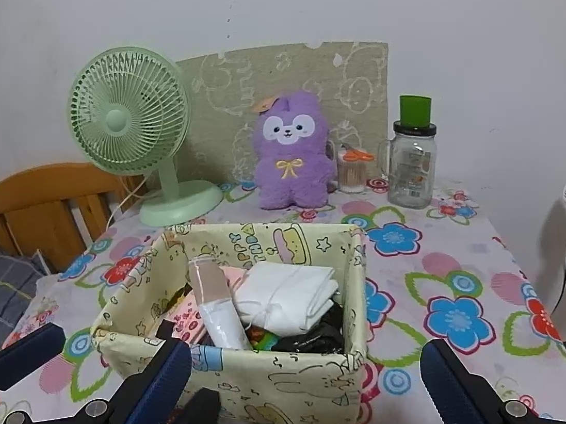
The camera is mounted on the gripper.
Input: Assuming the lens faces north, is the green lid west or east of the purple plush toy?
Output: east
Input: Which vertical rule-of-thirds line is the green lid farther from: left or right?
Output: left
